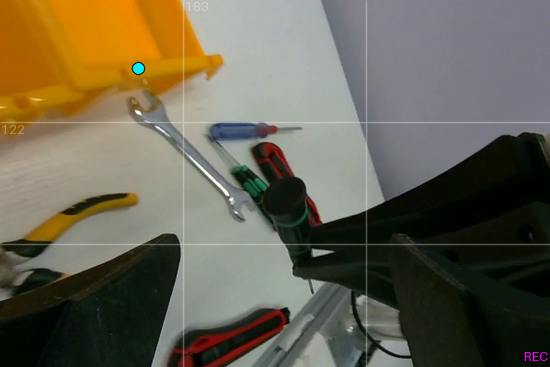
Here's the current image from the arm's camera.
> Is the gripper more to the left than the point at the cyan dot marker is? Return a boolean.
false
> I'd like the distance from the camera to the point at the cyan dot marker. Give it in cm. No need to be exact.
approximately 23 cm
